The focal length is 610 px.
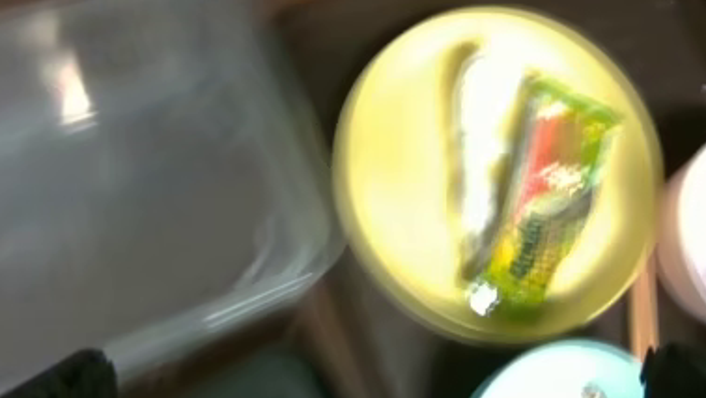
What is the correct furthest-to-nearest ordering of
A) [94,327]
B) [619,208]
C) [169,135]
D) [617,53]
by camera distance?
[617,53], [619,208], [169,135], [94,327]

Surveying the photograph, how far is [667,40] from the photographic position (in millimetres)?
386

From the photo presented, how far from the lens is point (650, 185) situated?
0.340 m

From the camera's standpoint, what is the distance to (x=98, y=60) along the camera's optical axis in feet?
1.051

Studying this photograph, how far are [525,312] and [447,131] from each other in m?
0.109

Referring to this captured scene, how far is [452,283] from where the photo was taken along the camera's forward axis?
12.88 inches

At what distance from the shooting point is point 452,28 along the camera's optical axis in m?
0.345

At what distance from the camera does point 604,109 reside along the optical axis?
1.155ft

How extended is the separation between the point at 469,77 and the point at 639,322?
0.564 feet

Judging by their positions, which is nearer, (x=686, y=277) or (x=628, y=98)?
(x=686, y=277)

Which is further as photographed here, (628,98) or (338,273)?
(628,98)

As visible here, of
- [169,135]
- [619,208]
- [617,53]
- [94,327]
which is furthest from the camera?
[617,53]

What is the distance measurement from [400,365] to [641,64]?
0.244 m

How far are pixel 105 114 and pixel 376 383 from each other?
19.6 centimetres

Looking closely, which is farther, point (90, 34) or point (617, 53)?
point (617, 53)

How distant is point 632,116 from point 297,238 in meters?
0.208

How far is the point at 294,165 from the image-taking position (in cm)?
32.6

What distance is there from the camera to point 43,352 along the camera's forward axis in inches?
11.35

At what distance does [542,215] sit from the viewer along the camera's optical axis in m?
0.343

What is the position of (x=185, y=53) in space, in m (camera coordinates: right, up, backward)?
(-0.090, 0.079, -0.329)

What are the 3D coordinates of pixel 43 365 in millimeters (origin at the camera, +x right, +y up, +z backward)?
(-141, -76, -287)

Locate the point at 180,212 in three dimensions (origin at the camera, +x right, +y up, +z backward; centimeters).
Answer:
(-8.7, -0.6, -31.2)

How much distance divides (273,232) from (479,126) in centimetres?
13.3
